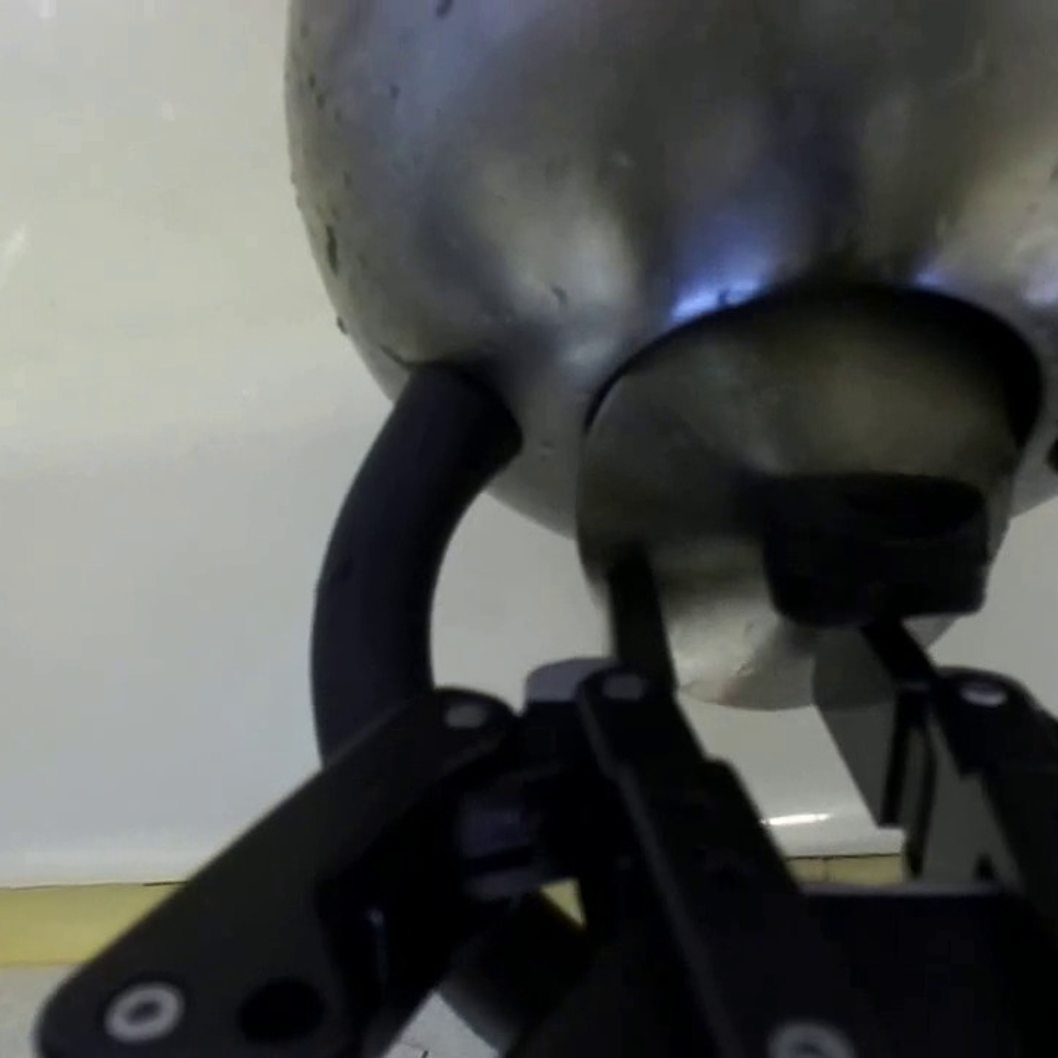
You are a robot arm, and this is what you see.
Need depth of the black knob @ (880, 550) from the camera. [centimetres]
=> 12.9 centimetres
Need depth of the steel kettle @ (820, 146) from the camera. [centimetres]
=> 12.0 centimetres
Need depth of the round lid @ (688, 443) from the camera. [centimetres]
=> 13.7 centimetres
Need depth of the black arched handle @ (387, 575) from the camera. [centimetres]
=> 14.1 centimetres
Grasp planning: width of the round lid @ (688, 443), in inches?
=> 2.2 inches
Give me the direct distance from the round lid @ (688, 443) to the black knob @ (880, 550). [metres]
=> 0.027 metres
